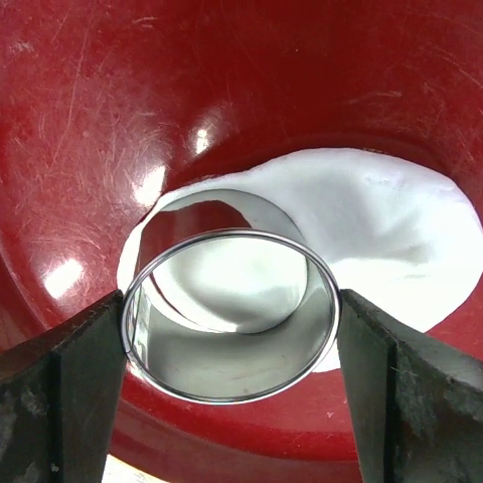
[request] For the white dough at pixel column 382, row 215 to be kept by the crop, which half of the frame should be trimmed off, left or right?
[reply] left
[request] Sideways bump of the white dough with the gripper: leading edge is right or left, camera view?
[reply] right
